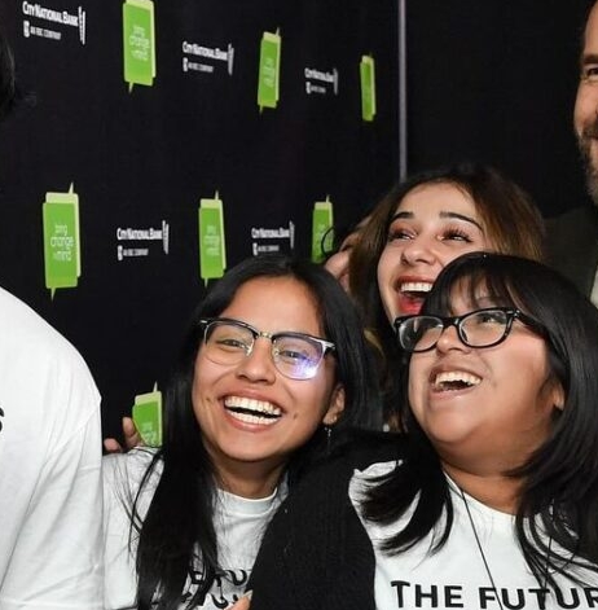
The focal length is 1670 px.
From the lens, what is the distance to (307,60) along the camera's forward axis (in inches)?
185

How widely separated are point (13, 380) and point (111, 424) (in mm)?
1653

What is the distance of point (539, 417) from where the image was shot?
2.25 m

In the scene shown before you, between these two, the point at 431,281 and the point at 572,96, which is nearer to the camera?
the point at 431,281

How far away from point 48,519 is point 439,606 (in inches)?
19.9

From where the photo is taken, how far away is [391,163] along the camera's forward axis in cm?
542

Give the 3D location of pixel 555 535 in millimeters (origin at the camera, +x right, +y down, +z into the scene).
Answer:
(334, 299, 2213)

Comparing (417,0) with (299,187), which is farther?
(417,0)

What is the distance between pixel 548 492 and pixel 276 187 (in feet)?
7.69

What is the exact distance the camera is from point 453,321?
2.25 m

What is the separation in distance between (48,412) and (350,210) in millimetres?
3043

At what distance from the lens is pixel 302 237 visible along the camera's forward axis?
4.65m

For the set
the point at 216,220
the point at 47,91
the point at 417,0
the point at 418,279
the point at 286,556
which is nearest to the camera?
the point at 286,556

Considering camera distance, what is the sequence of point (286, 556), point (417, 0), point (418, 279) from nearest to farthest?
point (286, 556), point (418, 279), point (417, 0)

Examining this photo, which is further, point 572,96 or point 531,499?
point 572,96

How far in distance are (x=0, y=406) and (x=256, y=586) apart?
45 centimetres

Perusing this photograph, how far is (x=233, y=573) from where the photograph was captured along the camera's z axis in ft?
7.82

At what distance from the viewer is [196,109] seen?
4019 mm

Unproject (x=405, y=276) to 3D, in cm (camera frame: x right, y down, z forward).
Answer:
(18, -5, 284)

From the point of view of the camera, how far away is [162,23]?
3.85 metres

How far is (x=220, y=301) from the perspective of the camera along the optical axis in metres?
2.53

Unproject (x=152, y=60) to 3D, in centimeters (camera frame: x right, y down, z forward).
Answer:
(-34, -56, 379)

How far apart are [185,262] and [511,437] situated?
5.98 ft
